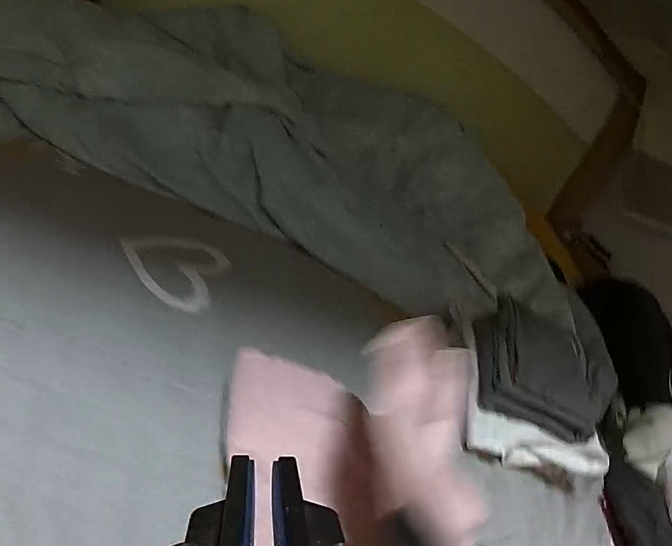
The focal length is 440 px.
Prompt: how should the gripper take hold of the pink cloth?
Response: pinch an edge, lift gently

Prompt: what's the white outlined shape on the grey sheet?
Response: a heart

Prompt: Please tell me the depth of the rumpled grey-green duvet seen at x=231, y=130 as seen from the camera. Use m. Roughly is fine. Return JSON.
Response: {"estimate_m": 0.60}

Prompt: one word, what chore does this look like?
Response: Folding

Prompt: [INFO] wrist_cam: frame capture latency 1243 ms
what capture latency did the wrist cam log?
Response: The wrist cam logged a capture latency of 1243 ms.

